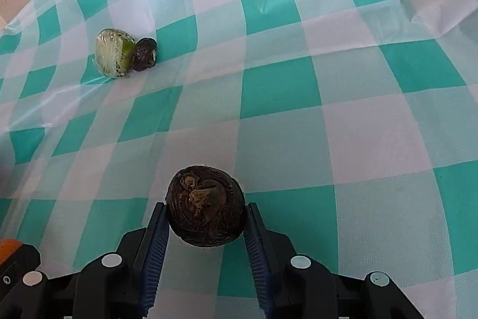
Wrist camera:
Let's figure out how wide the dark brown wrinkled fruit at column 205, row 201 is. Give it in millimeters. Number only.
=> 35
